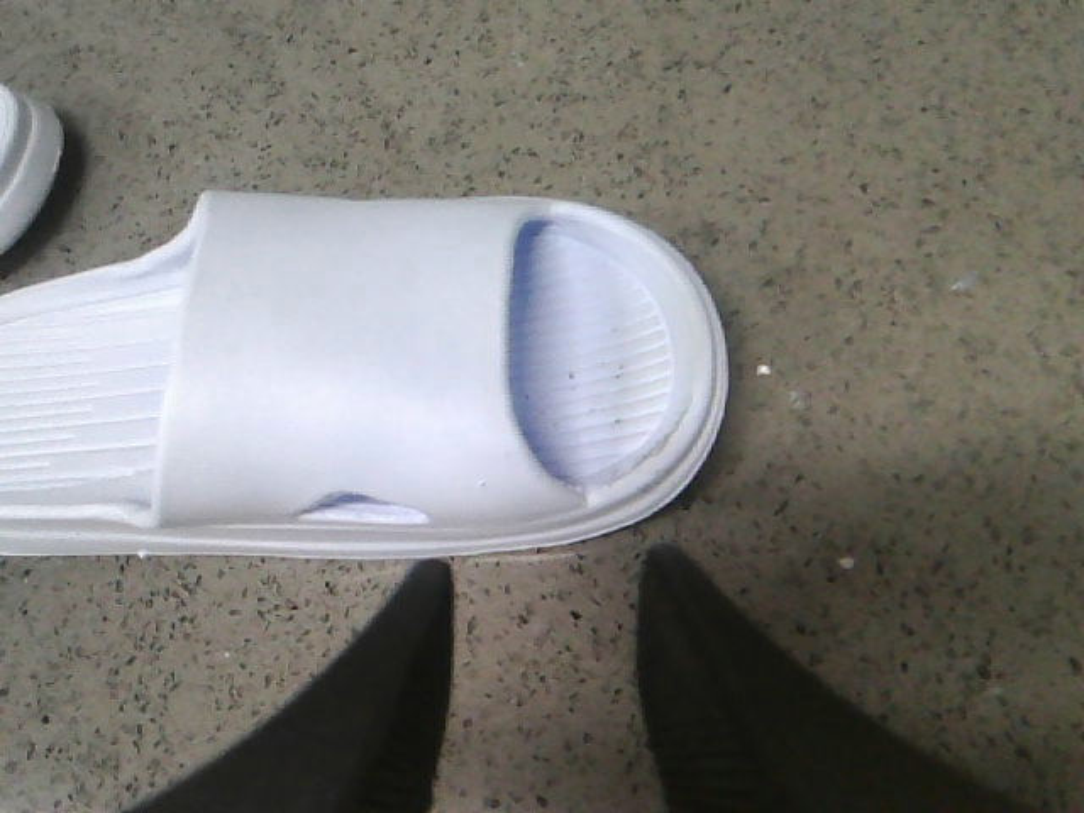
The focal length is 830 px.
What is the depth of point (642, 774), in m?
0.186
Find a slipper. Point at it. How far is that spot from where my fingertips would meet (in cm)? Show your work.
Where the fingertips would meet: pixel (553, 614), depth ≈ 11.7 cm
Slipper: pixel (317, 376), depth ≈ 18.5 cm
Forward = object depth - fingertip depth = 18.5 - 11.7 = 6.8 cm
Right of the fingertips ≈ -5.2 cm
Down from the fingertips ≈ -3.4 cm
Straight-line distance = √(forward² + right² + down²) = √(6.8² + (-5.2)² + (-3.4)²) = 9.2 cm
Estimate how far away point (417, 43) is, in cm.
29.1
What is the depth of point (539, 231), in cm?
21.9
